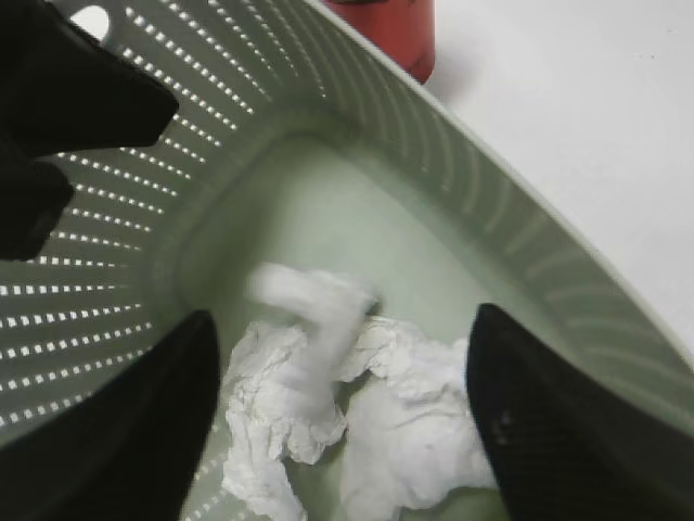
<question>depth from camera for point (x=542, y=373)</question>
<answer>From where the picture was taken, point (x=542, y=373) is about 9 cm away.</answer>
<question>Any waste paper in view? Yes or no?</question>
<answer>Yes</answer>
